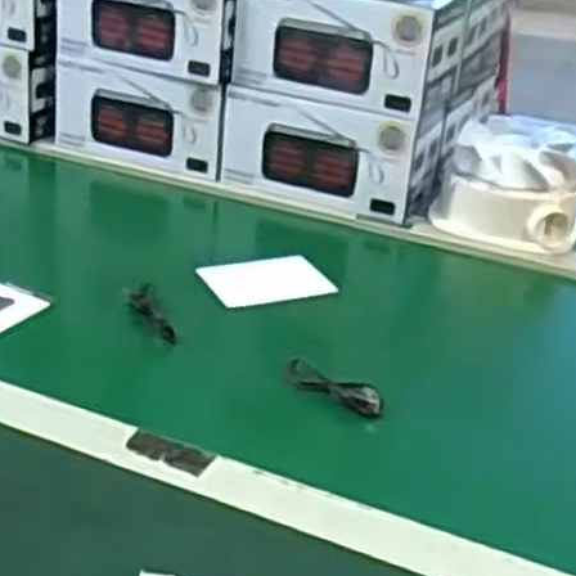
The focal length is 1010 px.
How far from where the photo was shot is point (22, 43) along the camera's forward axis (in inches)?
39.31

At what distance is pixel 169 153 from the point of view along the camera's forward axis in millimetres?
994

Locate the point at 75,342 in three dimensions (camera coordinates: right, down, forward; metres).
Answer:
(-0.236, 0.061, 1.118)

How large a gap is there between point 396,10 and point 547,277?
0.887ft

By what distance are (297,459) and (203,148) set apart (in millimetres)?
365

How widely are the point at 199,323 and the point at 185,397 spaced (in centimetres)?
10.0

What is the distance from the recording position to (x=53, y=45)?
997 mm

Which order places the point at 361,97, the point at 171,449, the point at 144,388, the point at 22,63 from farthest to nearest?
the point at 144,388
the point at 22,63
the point at 361,97
the point at 171,449

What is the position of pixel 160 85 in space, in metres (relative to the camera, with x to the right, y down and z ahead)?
(-0.124, -0.197, 0.971)

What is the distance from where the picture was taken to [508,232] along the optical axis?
0.919 metres

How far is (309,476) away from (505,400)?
24.7 centimetres

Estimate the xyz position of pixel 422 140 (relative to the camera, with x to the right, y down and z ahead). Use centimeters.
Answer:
(12.5, -13.7, 94.7)

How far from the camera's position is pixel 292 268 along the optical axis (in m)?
0.836

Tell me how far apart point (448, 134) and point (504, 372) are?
0.781ft

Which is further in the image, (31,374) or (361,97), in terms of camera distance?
(31,374)

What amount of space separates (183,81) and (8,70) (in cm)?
19.4

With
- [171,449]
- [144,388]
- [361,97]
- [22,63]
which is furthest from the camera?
[144,388]

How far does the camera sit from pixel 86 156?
1028 millimetres

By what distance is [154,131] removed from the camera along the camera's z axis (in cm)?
98.9

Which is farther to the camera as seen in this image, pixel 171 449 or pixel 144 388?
pixel 144 388

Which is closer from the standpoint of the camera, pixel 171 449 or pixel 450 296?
pixel 171 449

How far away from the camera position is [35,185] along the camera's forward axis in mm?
1057

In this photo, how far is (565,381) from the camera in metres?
0.950
